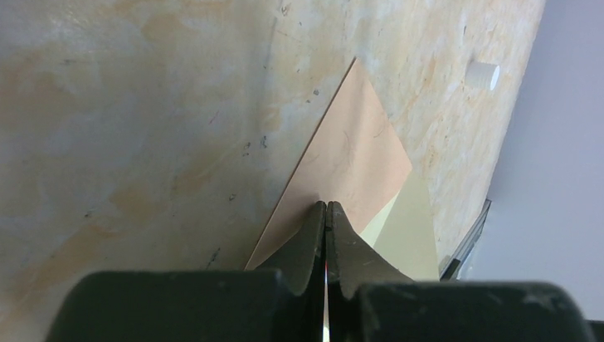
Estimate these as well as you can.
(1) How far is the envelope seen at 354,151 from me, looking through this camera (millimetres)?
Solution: Approx. 161 millimeters.
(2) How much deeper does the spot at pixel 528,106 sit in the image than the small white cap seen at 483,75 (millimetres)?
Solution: Approx. 327 millimeters.
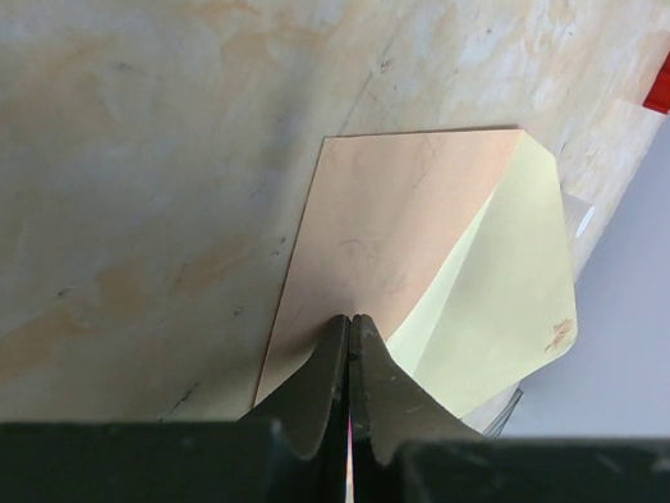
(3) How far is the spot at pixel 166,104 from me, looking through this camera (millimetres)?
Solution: Approx. 74 millimeters.
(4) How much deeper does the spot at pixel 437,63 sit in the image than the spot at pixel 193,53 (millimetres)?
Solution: Approx. 53 millimeters.
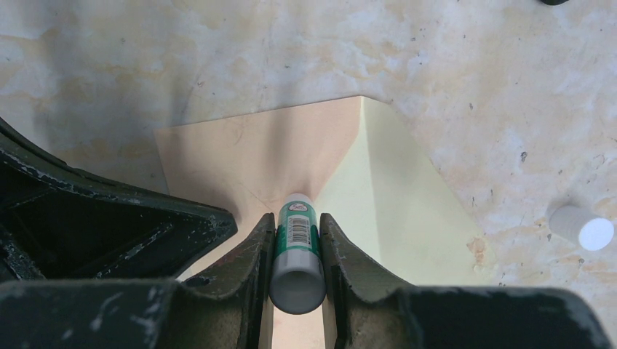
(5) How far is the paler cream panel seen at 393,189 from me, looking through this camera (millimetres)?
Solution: Approx. 180 millimeters.
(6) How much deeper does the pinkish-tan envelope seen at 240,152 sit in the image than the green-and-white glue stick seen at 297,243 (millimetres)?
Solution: Approx. 53 millimeters.
